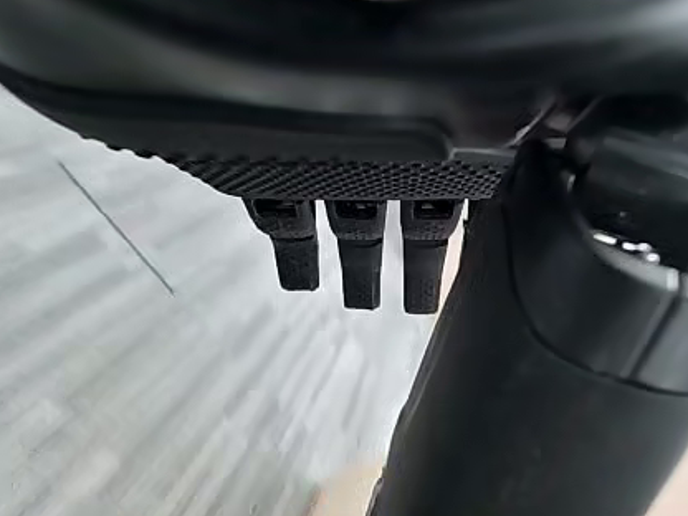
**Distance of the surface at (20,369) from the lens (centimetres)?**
It's roughly 74cm from the lens.

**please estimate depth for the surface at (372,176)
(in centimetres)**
That's 9cm.

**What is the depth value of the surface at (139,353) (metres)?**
The camera is 0.91m from the surface at (139,353).

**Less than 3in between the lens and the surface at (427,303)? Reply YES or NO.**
NO

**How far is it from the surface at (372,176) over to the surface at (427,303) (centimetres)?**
9cm

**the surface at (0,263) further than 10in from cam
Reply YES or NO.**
YES

